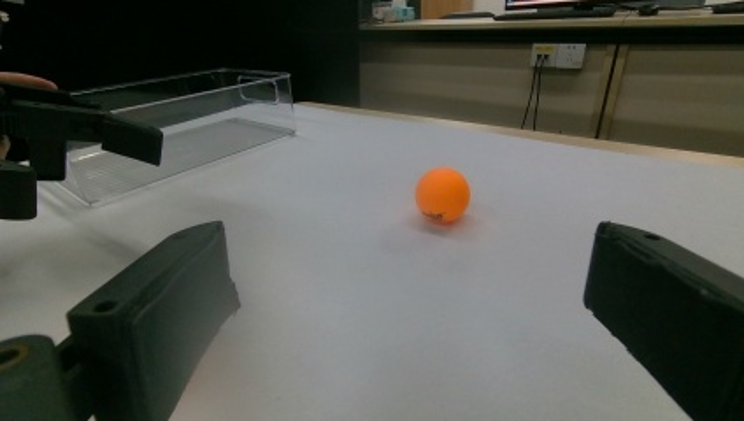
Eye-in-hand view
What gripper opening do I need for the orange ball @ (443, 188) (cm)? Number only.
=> 3.7
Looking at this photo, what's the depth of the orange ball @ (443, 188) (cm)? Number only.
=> 26.5
